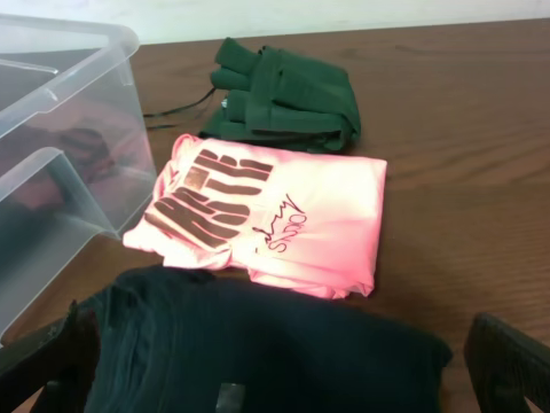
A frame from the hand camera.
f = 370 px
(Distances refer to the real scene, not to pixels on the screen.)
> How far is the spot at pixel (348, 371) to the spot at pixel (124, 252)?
19.0 centimetres
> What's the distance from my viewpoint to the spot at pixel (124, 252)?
29.0 centimetres
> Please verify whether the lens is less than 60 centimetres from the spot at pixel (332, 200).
Yes
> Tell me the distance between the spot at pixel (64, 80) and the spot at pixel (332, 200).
18.1 centimetres
